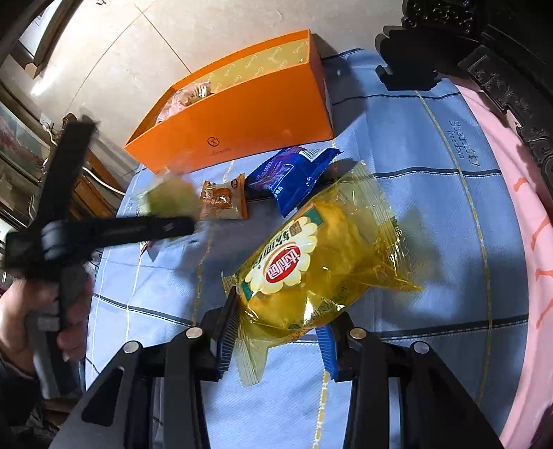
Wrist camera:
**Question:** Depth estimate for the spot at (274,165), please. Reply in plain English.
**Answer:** About 0.252 m.

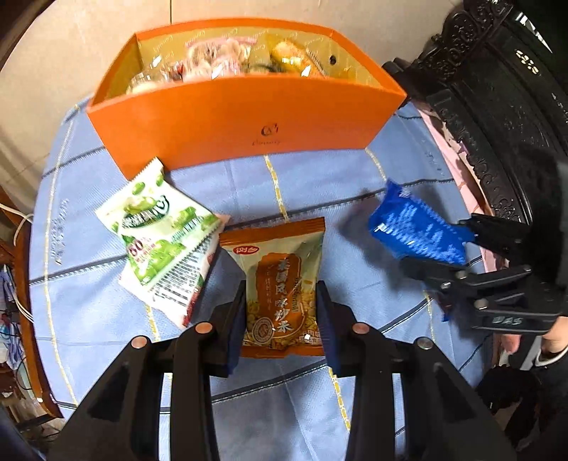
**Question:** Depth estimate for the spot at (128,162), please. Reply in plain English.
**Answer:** About 0.167 m.

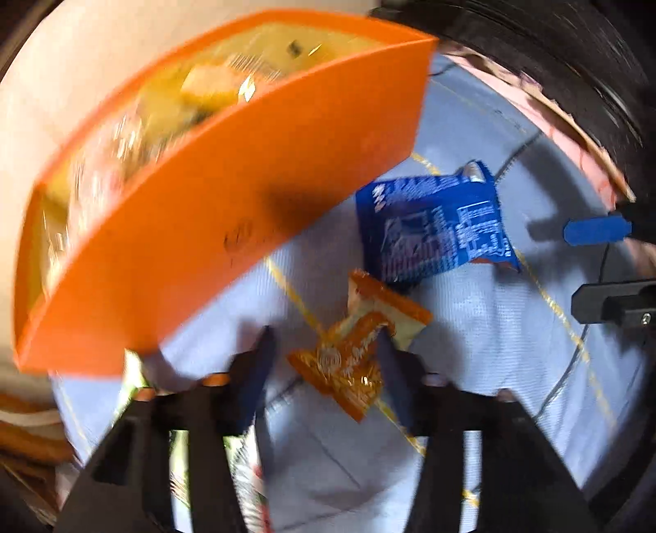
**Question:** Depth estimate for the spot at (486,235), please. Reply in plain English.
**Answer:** About 0.123 m.

